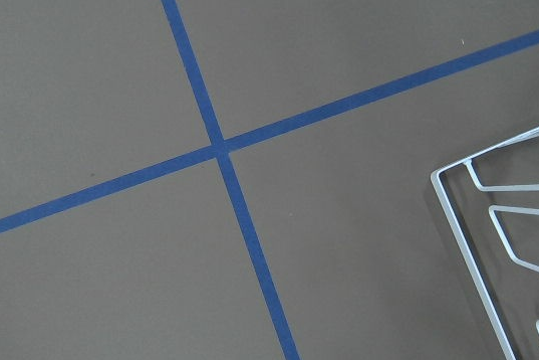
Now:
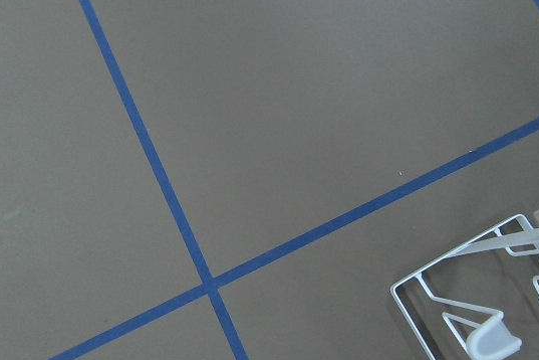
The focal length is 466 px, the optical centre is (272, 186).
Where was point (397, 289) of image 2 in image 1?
[441, 175]
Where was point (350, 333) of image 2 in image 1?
[378, 219]
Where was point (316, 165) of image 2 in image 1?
[363, 19]
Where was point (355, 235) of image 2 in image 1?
[399, 109]
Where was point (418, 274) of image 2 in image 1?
[467, 160]
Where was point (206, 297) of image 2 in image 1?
[214, 160]
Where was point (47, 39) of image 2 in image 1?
out of view
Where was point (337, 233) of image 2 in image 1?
[378, 104]
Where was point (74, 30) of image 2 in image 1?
out of view
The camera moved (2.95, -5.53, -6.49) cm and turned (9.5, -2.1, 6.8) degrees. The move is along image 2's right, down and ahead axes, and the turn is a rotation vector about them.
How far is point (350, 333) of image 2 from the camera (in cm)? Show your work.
Match in image 1: (378, 219)
Lens distortion: small
Without the rotation = (378, 219) rotated by (-9.5, 2.1, -6.8) degrees = (407, 284)
Disparity in x = 407 - 350 = 57 px
Pixels from centre = 407 - 272 = 135 px
Depth = (focal length * move right - pixels from centre * move ahead) / disparity = (466 * 2.95 - 135 * (-6.49)) / 57 = (1374.7 - (-876.15)) / 57 = 2250.85 / 57 = 39.5 cm
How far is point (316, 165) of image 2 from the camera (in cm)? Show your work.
Match in image 1: (363, 19)
Lens distortion: small
Without the rotation = (363, 19) rotated by (-9.5, 2.1, -6.8) degrees = (361, 91)
Disparity in y = 91 - 165 = -74 px
Pixels from centre = 91 - 186 = -95 px
Depth = (focal length * move down - pixels from centre * move ahead) / disparity = (466 * (-5.53) - (-95) * (-6.49)) / (-74) = (-2576.98 - 616.55) / (-74) = -3193.53 / (-74) = 43.2 cm
